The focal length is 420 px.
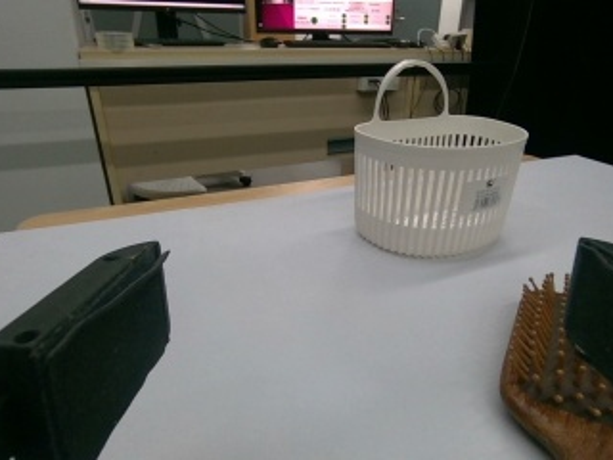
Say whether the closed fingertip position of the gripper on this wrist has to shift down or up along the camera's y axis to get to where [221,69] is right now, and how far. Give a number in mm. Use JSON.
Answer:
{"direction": "up", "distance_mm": 424}

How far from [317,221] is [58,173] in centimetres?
116.4

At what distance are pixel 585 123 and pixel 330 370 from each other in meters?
1.17

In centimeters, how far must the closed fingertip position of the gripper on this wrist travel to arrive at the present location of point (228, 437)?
13.9

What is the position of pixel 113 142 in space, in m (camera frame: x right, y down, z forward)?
(-0.612, -0.278, 1.344)

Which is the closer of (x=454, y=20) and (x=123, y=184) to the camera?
(x=123, y=184)

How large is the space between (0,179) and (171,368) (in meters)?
1.30

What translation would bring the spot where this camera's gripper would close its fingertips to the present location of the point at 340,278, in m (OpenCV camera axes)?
(0.013, 0.032, 0.219)

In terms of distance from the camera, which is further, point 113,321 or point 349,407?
point 349,407

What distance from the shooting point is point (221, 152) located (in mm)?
1494

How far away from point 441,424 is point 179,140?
1.37m

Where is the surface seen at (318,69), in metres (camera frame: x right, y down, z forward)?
(0.036, -0.452, 1.174)

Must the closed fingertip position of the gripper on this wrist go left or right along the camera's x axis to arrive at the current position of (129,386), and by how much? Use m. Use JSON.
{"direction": "left", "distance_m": 0.046}

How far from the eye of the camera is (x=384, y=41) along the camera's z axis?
1.77 m

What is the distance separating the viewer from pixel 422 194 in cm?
33.1

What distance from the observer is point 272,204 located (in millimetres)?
478

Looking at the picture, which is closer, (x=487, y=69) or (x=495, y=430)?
(x=495, y=430)

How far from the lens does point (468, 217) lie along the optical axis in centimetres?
34.4

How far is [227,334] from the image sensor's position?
0.894 feet

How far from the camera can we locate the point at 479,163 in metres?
0.32

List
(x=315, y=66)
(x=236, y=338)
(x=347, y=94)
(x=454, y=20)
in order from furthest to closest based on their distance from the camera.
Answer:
(x=454, y=20) > (x=347, y=94) > (x=315, y=66) > (x=236, y=338)

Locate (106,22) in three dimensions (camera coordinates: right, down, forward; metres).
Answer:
(-0.839, -0.874, 1.769)

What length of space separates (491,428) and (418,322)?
8.7 cm

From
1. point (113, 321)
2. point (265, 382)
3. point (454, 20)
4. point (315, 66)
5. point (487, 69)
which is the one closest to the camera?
point (113, 321)

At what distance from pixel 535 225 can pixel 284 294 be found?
0.28m

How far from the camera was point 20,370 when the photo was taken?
5.5 cm

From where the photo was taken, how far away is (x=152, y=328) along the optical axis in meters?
0.08
